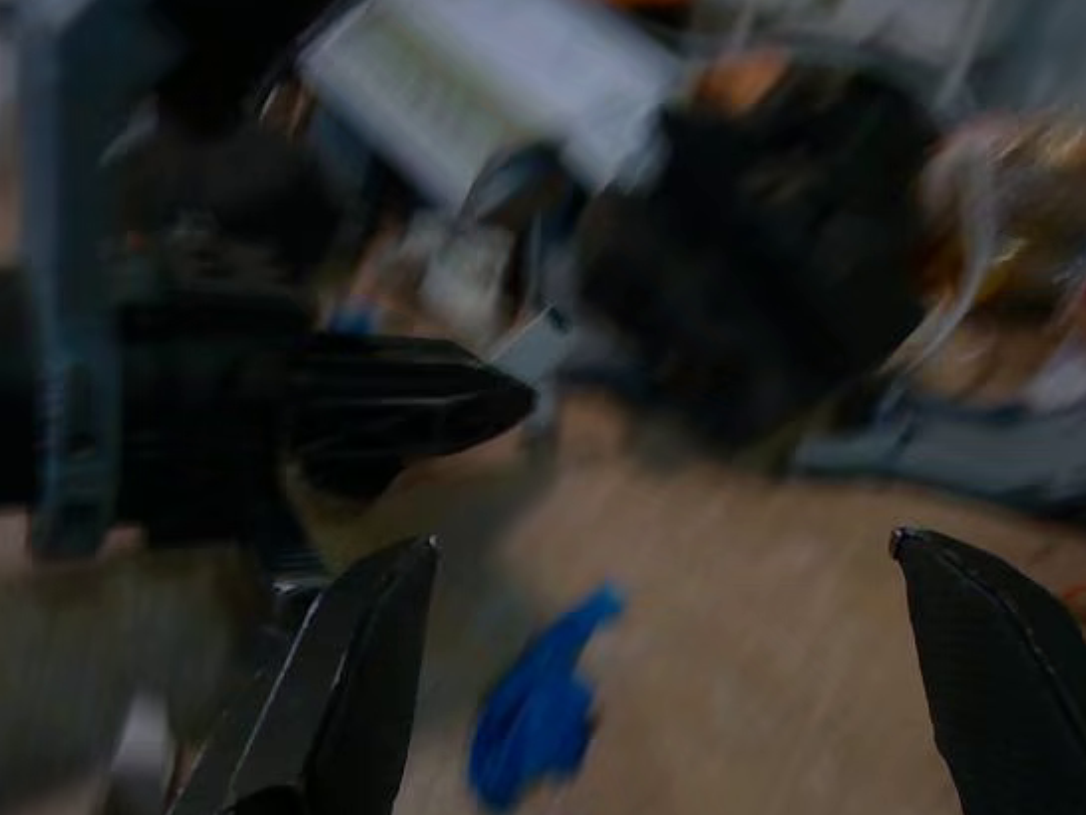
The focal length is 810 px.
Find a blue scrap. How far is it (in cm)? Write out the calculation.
Position in the image: (532, 736)
Edge pixels: (497, 685), (591, 709)
Apparent size = √((591 - 497)² + (709 - 685)²) = 97 px
True size ≈ 2.2 cm
Distance = focal length × true size / apparent size = 810 × 2.2 / 97 = 18.4 cm
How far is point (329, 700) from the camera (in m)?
0.070
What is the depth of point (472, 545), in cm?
21.8
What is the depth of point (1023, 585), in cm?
8.6
